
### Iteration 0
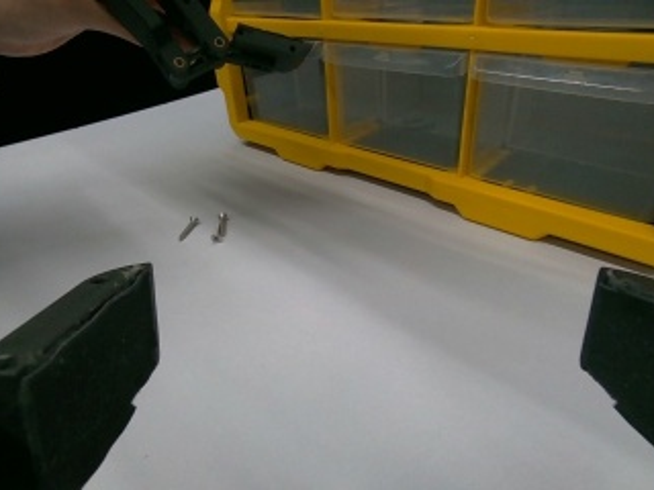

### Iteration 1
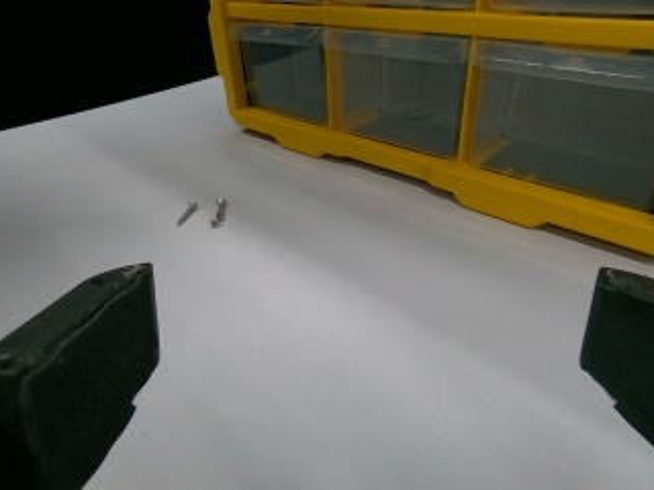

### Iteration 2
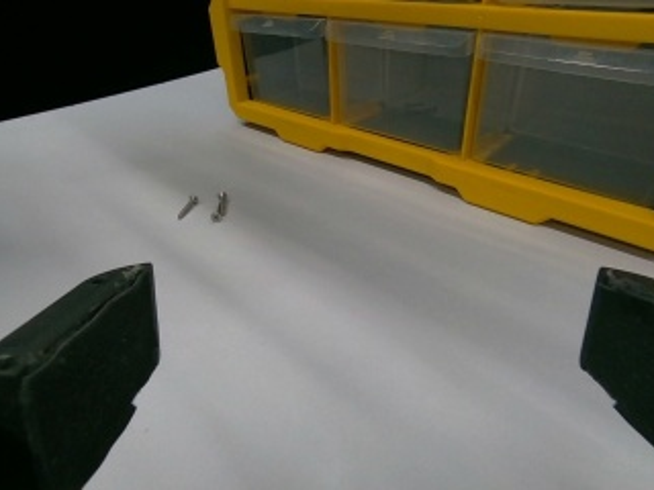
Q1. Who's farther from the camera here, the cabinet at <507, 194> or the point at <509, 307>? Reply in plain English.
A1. The cabinet at <507, 194> is the more distant one.

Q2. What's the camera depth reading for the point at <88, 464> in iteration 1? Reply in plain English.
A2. 0.068 meters or so.

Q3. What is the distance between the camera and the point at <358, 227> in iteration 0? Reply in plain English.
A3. 0.305 meters or so.

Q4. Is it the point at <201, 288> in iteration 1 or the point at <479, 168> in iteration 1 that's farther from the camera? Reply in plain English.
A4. Farther: the point at <479, 168> in iteration 1

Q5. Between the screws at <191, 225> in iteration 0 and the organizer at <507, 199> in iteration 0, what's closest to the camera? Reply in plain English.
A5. The organizer is closer.

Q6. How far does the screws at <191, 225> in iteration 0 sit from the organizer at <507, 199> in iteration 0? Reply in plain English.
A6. Around 0.216 meters.

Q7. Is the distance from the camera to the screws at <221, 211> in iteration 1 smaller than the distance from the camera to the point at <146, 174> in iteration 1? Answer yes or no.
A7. yes

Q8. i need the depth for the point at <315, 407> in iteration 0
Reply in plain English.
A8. 0.187 meters.

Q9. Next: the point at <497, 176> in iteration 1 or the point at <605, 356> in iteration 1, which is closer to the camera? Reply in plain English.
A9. Closer: the point at <605, 356> in iteration 1

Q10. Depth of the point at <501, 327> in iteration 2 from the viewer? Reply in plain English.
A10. About 0.206 meters from the camera.

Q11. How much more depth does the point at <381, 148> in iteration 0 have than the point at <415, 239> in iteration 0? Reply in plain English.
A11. by 0.059 meters

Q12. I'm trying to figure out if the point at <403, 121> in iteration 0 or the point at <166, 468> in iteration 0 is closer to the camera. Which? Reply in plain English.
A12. It's the point at <166, 468> in iteration 0.

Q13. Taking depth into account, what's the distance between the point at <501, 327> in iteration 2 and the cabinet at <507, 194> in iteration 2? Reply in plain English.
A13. Close to 0.105 meters.

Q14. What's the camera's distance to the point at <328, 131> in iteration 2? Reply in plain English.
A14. Estimated at 0.367 meters.

